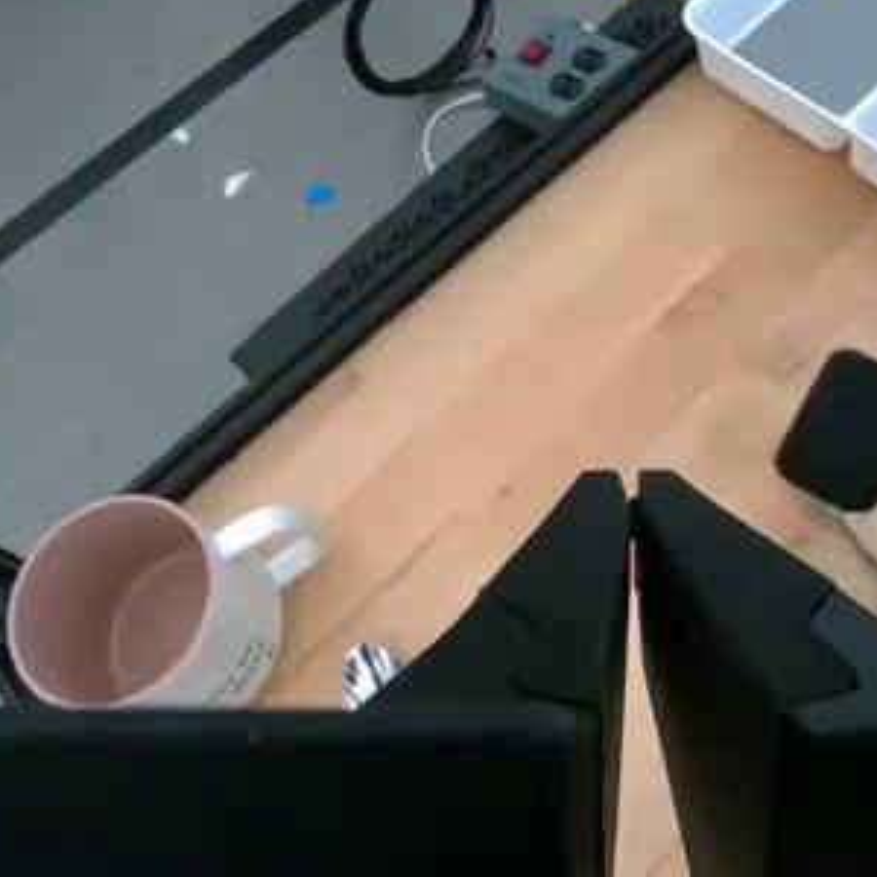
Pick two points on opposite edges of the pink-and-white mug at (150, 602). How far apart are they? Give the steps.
Actual size ≈ 12.0 cm
Endpoints: (7, 602), (285, 602)
Size in pixels = 285 − 7 = 278 px
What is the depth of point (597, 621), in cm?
7.1
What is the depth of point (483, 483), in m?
0.50
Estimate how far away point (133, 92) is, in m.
1.83
